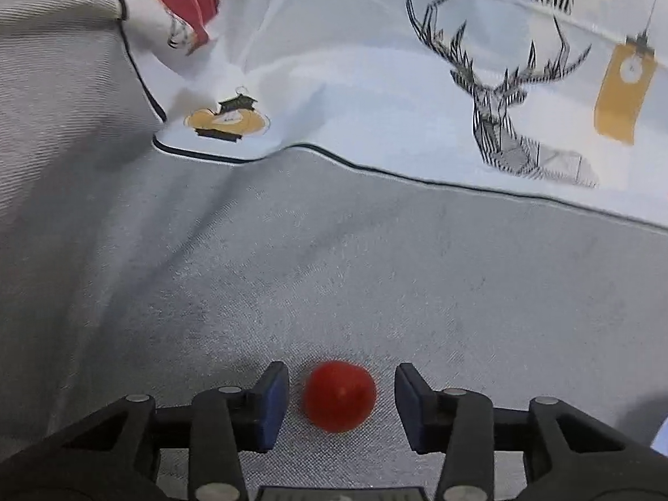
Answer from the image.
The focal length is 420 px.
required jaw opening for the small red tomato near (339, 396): 3.3 cm
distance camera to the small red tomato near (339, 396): 17.4 cm
